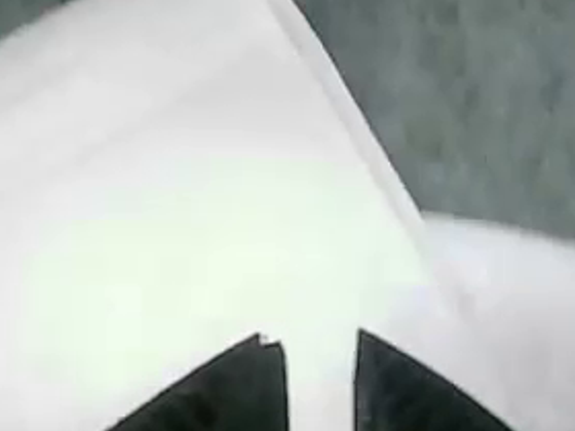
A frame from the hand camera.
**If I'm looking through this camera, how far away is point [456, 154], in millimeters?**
208 millimeters

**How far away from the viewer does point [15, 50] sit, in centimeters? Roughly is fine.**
19 centimeters

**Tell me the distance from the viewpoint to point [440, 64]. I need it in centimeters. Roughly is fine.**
20 centimeters

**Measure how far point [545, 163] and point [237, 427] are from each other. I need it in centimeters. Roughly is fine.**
12 centimeters

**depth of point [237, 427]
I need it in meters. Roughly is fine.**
0.12 meters

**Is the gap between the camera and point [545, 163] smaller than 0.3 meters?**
yes

